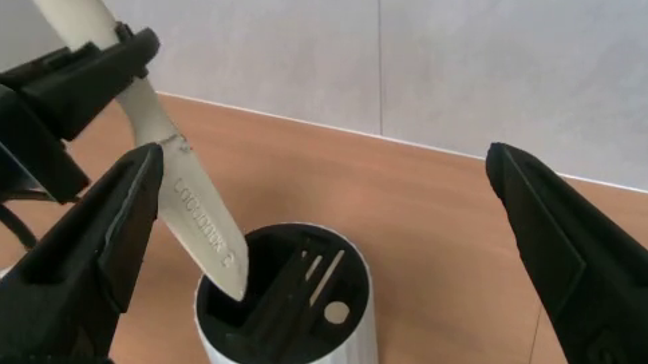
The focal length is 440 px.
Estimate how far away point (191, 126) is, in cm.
100.6
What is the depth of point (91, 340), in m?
0.080
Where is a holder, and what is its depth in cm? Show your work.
Location: (298, 340)
Edges: (195, 309), (374, 309)
Apparent size = 374 − 195 = 179 px
True size ≈ 14.6 cm
Depth = focal length × true size / apparent size = 440 × 14.6 / 179 = 35.9 cm
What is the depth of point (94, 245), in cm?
8.4
